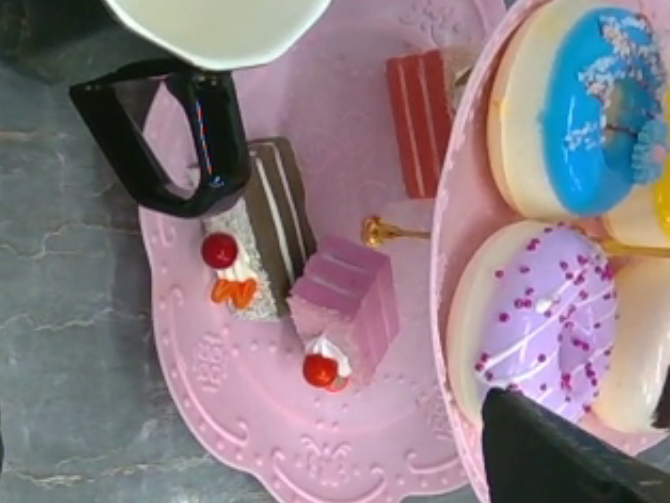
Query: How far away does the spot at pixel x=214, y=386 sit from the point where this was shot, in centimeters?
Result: 32.3 centimeters
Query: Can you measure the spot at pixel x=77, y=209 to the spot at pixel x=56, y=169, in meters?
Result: 0.016 meters
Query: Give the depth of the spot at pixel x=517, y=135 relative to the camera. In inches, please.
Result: 9.9 inches
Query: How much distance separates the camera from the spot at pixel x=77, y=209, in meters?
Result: 0.294 meters
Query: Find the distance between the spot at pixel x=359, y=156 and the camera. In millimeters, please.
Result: 378 millimeters
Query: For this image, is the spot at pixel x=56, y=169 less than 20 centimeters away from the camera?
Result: nope
